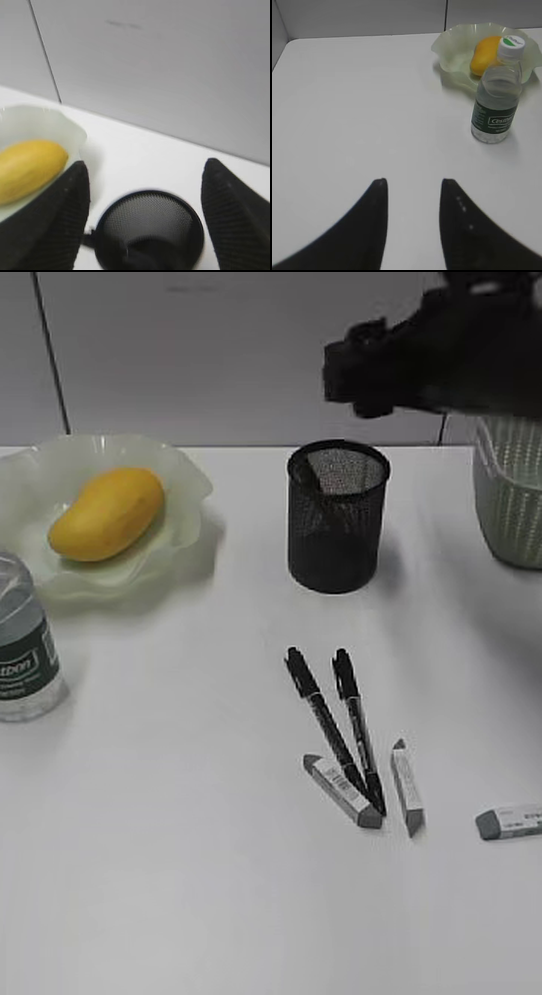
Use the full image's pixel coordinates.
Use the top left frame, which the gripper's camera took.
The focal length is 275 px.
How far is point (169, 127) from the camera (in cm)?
39.6
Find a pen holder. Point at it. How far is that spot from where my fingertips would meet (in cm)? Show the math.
Where the fingertips would meet: pixel (147, 182), depth ≈ 12.1 cm
Pen holder: pixel (148, 228), depth ≈ 22.5 cm
Ahead = object depth − fingertip depth = 22.5 − 12.1 = 10.4 cm
Right of the fingertips ≈ 0.0 cm
Down from the fingertips ≈ 5.9 cm
Distance = √(ahead² + right² + down²) = √(10.4² + 0.0² + 5.9²) = 12.0 cm
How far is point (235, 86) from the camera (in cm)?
30.9
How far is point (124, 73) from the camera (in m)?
0.367
